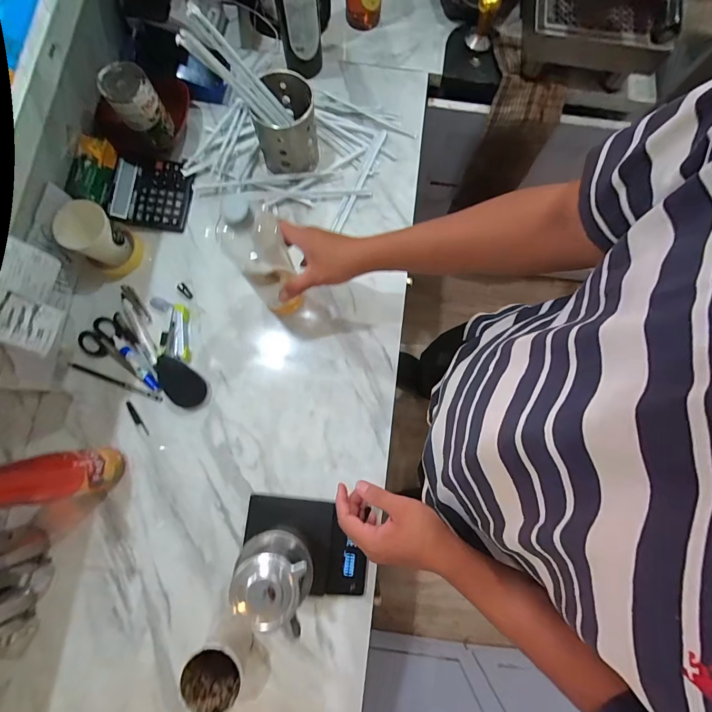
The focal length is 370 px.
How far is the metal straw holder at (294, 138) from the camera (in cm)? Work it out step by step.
Edges: (277, 70), (289, 174)
Physical size across the view ≈ 17.6 cm
Size in pixels = √((289 - 277)² + (174 - 70)²) = 105 px
Depth = focal length × physical size / size in pixels = 370 × 17.6 / 105 = 62.0 cm
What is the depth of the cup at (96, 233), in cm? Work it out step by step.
Edges: (54, 216), (132, 249)
Physical size across the view ≈ 13.7 cm
Size in pixels = √((132 - 54)² + (249 - 216)²) = 85 px
Depth = focal length × physical size / size in pixels = 370 × 13.7 / 85 = 59.6 cm
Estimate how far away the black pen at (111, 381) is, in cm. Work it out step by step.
Edges: (69, 365), (162, 399)
Physical size across the view ≈ 16.1 cm
Size in pixels = √((162 - 69)² + (399 - 365)²) = 99 px
Depth = focal length × physical size / size in pixels = 370 × 16.1 / 99 = 60.2 cm
